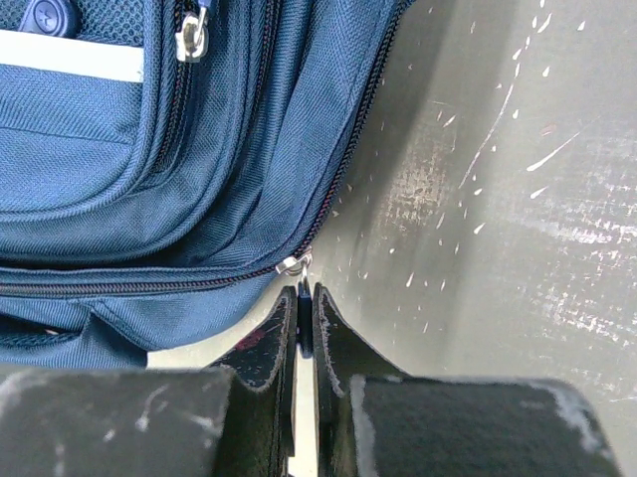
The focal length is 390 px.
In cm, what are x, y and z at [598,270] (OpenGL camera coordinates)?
(9.4, -1.0, -12.9)

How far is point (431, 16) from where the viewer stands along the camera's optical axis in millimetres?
140

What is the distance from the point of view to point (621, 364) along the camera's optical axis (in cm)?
13.0

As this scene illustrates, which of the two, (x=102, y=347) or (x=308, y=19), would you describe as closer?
(x=308, y=19)

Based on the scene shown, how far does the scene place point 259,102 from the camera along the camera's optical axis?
0.458 ft

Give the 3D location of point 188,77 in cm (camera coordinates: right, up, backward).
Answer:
(-4.1, 5.2, -12.2)

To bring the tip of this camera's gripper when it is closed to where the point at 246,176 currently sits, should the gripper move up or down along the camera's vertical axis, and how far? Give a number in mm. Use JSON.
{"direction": "up", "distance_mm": 46}

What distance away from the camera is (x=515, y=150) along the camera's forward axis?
5.30 inches

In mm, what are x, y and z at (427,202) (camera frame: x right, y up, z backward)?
(42, 15, -149)

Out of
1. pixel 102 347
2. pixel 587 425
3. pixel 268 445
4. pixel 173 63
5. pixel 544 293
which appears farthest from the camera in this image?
pixel 102 347

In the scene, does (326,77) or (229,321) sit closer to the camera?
(326,77)

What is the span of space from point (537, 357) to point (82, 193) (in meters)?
0.173

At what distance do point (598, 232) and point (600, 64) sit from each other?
0.053 m

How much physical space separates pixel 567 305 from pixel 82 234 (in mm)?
184

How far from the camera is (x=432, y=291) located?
153mm

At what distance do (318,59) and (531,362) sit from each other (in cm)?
13.0

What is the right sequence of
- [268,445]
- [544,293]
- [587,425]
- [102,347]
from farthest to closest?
[102,347] → [544,293] → [268,445] → [587,425]

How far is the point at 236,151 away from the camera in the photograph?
0.468ft

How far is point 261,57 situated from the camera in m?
0.128

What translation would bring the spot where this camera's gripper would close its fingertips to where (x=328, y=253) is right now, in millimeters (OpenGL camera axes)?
(8, 15, -20)

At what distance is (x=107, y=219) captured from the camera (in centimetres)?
15.1

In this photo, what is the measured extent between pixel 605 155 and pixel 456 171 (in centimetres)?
4.6

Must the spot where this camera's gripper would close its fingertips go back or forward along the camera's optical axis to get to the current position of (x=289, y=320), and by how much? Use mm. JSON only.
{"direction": "back", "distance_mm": 42}

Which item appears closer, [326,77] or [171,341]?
[326,77]

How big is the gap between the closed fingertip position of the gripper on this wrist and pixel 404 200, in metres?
0.052

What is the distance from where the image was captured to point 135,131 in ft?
0.414

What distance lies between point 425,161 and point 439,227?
0.026m
